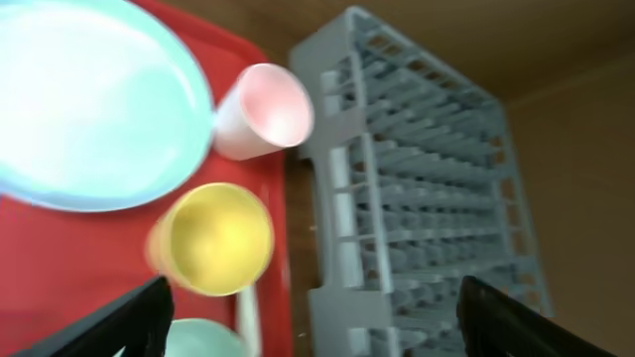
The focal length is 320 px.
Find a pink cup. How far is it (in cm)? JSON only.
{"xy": [265, 109], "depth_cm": 29.5}
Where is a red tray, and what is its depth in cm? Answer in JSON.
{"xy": [71, 262], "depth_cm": 22.6}
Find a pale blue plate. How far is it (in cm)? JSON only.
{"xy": [106, 117], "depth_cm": 26.1}
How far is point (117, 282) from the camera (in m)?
0.24
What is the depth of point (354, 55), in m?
0.35
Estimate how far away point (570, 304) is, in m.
0.65
